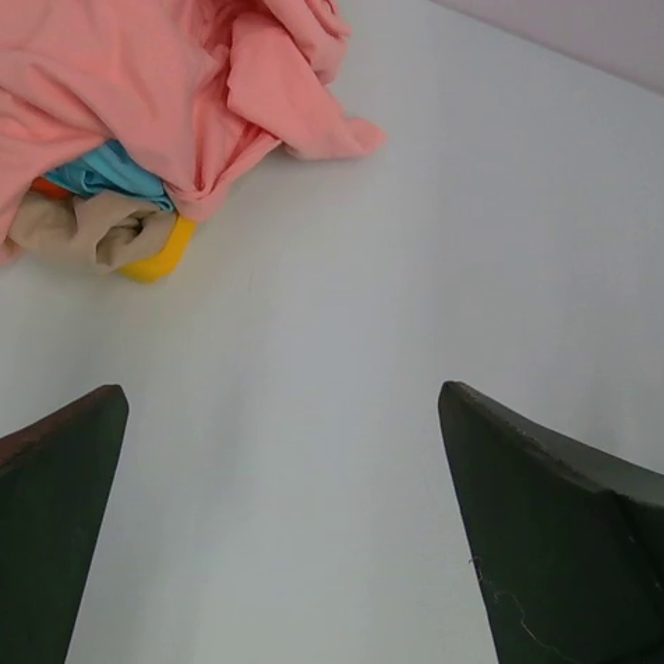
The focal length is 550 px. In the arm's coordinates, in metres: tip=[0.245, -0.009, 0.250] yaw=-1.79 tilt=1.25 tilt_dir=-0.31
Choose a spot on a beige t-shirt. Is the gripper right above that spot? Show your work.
Beige t-shirt: pixel (87, 232)
Spot straight below the gripper: (201, 481)
Gap right in the image ≈ -0.082 m
Gap up in the image ≈ 0.139 m
Image right, in the arm's axes = (cos(yaw), sin(yaw)) = (cos(-1.79), sin(-1.79)) = (-0.217, -0.976)
Image up, in the arm's axes = (-sin(yaw), cos(yaw)) = (0.976, -0.217)
Move = gap right × image right + gap up × image up = -0.082 × (-0.217, -0.976) + 0.139 × (0.976, -0.217) = (0.153, 0.050) m
Goal = tip + move = (0.245, -0.009) + (0.153, 0.050) = (0.398, 0.041) m
Distance to move = √(0.153² + 0.050²) = 0.161 m
Lined up (within 0.02 m)? 0.161 ≥ 0.02, so no
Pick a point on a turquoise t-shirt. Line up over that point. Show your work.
Turquoise t-shirt: pixel (126, 170)
Spot straight below the gripper: (201, 481)
Gap right in the image ≈ -0.062 m
Gap up in the image ≈ 0.172 m
Image right, in the arm's axes = (cos(yaw), sin(yaw)) = (cos(-1.79), sin(-1.79)) = (-0.217, -0.976)
Image up, in the arm's axes = (-sin(yaw), cos(yaw)) = (0.976, -0.217)
Move = gap right × image right + gap up × image up = -0.062 × (-0.217, -0.976) + 0.172 × (0.976, -0.217) = (0.181, 0.023) m
Goal = tip + move = (0.245, -0.009) + (0.181, 0.023) = (0.426, 0.014) m
Distance to move = √(0.181² + 0.023²) = 0.182 m
Lined up to begin with (within 0.02 m)? 0.182 ≥ 0.02, so no
